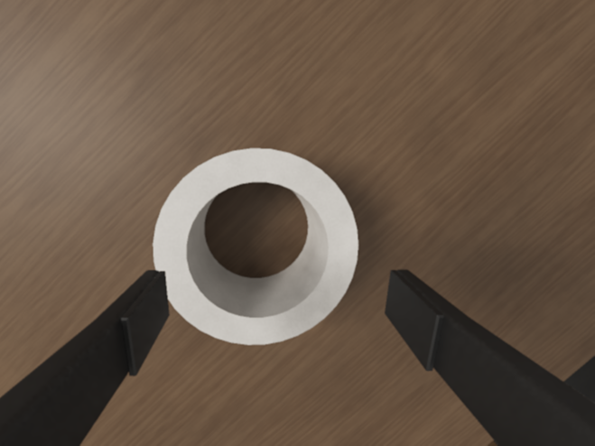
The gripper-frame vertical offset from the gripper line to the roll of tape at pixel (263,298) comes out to 0.036 m down.
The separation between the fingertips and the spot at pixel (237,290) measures 0.068 m.
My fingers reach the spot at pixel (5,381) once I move 0.199 m left, 0.112 m down and 0.062 m forward.
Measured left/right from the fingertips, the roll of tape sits 0.007 m left.
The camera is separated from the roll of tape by 0.154 m.
